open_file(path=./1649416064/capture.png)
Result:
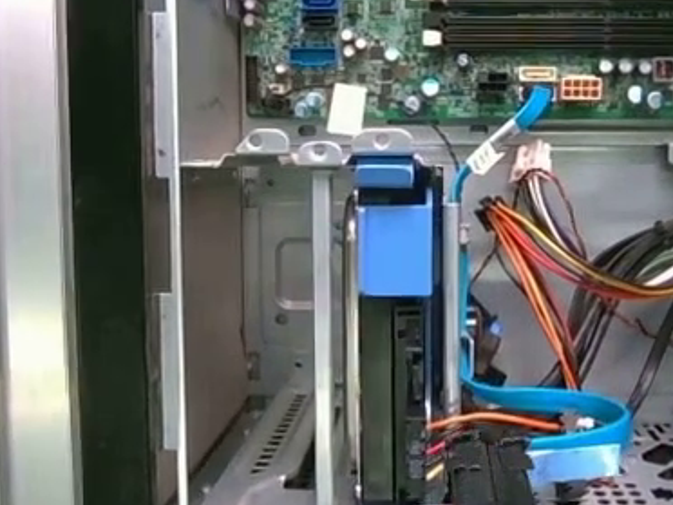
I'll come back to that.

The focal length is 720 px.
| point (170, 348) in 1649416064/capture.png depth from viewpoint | 211 millimeters. |
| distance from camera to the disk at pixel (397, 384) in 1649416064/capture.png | 219 millimeters. |
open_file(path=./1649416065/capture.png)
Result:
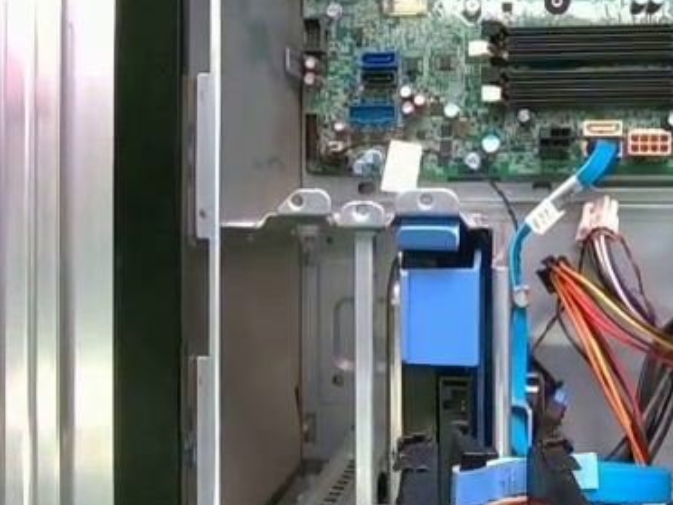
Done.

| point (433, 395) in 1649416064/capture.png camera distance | 221 millimeters. |
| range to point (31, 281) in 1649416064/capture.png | 397 millimeters. |
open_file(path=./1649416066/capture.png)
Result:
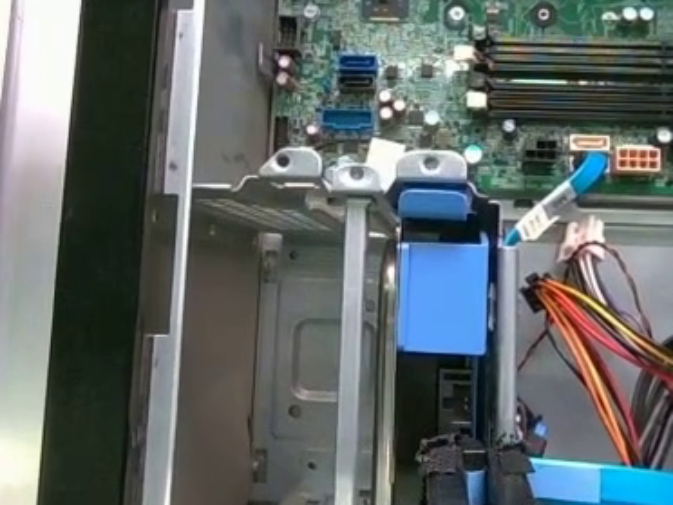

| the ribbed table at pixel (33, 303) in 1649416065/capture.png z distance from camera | 410 millimeters. |
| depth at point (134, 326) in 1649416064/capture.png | 205 millimeters. |
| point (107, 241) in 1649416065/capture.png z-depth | 399 millimeters. |
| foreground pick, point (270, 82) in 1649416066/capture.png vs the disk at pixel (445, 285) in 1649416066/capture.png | The disk at pixel (445, 285) in 1649416066/capture.png. |
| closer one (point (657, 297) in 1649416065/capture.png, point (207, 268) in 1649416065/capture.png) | Point (207, 268) in 1649416065/capture.png. |
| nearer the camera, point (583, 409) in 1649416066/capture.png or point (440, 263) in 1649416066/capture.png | Point (440, 263) in 1649416066/capture.png. |
